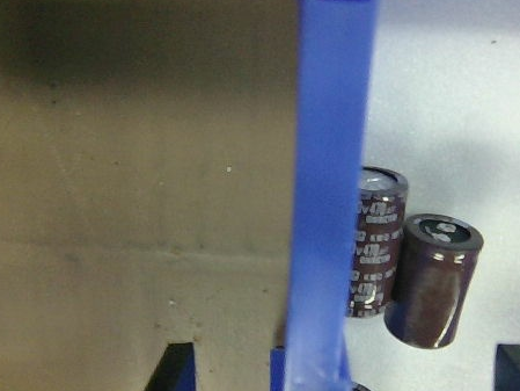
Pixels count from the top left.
Q: Need the cylinder at (432, 281)'s length. Give it in millimetres. Roughly is fine. Format: JSON
A: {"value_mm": 57}
Q: Along the viewing direction, how far away is the cylinder at (432, 281), in millimetres? Roughly is fine. Format: JSON
A: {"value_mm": 218}
Q: Jaw opening for the cylinder at (432, 281), in millimetres? Roughly is fine. Format: JSON
A: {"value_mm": 29}
